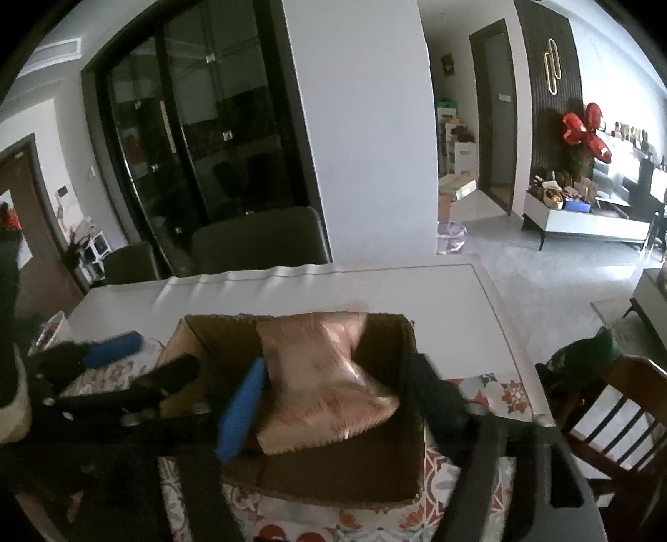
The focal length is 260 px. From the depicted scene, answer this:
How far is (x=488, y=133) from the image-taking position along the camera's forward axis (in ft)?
7.523

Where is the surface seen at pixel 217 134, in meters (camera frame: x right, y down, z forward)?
(-0.653, -0.832, 1.109)

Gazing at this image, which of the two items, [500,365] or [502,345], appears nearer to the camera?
[500,365]

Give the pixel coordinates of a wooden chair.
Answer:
(617,417)

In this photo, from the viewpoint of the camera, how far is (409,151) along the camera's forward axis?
3.388 feet

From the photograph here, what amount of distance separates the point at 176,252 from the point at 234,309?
63.10 inches

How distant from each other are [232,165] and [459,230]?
4.654 feet

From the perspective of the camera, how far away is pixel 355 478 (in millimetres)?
216

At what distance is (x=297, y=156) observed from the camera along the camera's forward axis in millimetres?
1175

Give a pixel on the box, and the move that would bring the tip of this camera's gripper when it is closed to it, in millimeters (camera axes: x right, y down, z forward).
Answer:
(334, 467), offset (-5, 158, 99)

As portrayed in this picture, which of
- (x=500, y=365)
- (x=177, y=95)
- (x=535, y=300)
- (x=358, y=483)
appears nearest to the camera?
(x=358, y=483)

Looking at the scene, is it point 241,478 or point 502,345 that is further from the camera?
point 502,345

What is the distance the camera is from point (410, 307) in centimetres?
41.3

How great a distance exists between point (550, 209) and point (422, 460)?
208.8 centimetres

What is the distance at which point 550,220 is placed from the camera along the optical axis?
1413 millimetres

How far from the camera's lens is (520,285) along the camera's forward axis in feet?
4.488

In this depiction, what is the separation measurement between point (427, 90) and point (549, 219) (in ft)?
4.542

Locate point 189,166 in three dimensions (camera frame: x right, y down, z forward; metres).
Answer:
(-0.885, -0.723, 1.232)

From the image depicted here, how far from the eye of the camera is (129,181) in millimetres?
1285
